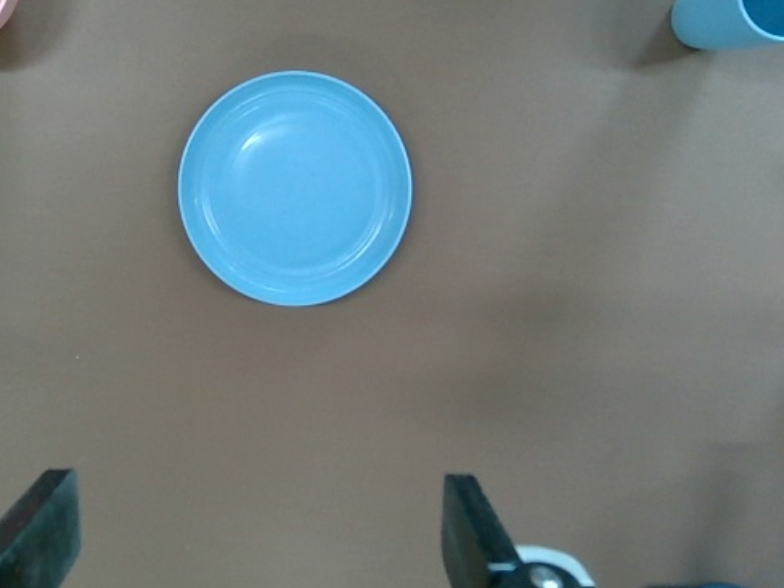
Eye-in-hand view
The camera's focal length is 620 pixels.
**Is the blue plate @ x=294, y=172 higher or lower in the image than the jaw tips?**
Higher.

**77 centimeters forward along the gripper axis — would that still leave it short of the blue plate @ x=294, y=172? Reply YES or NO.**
NO.

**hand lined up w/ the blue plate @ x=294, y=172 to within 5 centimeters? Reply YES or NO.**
NO.

